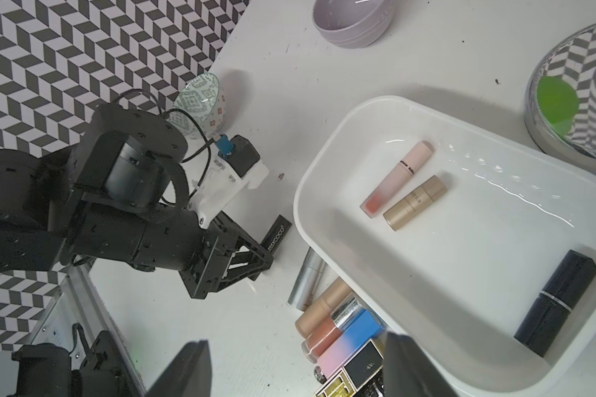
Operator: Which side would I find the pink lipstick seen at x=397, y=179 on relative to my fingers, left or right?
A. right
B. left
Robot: A. right
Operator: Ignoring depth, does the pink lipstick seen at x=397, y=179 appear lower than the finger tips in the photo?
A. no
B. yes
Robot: A. no
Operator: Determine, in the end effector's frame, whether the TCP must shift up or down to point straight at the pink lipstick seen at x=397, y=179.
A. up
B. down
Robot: B. down
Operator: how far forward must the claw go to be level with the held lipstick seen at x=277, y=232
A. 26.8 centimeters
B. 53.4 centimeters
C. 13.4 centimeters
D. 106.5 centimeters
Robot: A. 26.8 centimeters
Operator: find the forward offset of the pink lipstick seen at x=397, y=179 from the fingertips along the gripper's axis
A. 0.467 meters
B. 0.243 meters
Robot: B. 0.243 meters
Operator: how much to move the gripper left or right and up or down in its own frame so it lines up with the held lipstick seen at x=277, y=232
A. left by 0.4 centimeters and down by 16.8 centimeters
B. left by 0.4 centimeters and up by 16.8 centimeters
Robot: A. left by 0.4 centimeters and down by 16.8 centimeters
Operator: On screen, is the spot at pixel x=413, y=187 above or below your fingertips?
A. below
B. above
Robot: B. above
